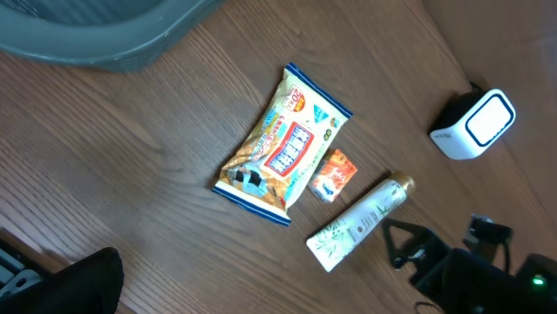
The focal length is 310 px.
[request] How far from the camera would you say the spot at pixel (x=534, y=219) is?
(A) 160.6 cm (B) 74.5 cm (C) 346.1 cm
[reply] B
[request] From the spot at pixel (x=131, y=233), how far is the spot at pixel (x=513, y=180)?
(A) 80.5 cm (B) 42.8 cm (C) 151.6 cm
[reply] A
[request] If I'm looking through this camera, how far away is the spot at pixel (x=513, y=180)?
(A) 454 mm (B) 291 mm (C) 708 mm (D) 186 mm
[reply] C
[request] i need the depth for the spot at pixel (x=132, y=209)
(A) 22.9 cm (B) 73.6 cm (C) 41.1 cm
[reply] C
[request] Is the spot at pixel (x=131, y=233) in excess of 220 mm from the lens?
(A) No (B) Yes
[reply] B
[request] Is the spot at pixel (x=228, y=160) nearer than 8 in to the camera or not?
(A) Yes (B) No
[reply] B
